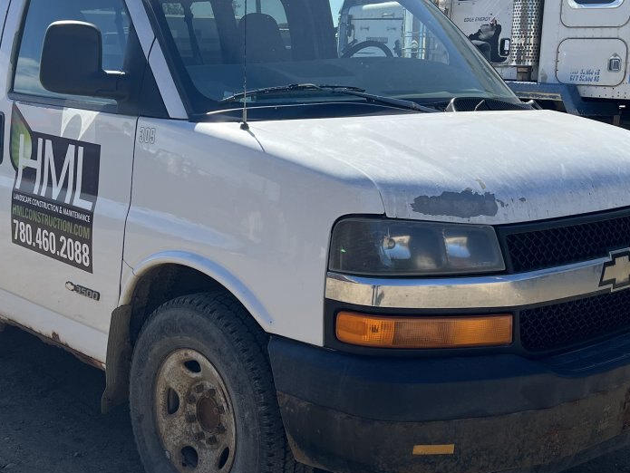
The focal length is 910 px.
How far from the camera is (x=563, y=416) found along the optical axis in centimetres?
281

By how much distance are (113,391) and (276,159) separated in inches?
52.5

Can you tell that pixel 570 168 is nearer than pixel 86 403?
Yes

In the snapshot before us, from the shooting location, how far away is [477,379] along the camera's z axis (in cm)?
267

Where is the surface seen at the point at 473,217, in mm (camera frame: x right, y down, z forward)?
(474, -60, 2735)

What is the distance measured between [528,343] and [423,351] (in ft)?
1.28

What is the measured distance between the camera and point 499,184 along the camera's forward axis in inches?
111

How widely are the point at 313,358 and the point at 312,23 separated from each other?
5.65ft

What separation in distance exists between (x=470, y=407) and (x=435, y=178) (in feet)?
2.22

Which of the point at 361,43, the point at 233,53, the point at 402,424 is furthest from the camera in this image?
the point at 361,43

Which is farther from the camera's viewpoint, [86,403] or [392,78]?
[86,403]

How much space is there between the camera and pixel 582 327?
10.1 ft

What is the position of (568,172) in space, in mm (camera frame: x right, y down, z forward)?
(840, -214, 3034)

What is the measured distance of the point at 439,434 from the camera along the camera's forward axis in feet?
8.75

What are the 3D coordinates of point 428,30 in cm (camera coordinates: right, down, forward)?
(54, -98, 429)

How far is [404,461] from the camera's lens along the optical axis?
270 centimetres

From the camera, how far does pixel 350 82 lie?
3.58 metres

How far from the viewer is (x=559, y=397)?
110 inches

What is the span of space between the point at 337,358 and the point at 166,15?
1.51 metres

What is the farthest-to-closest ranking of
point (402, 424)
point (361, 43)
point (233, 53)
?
point (361, 43) → point (233, 53) → point (402, 424)

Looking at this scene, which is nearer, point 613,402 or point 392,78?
point 613,402

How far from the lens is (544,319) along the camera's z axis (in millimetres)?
2935

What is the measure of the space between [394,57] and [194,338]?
1.61 meters
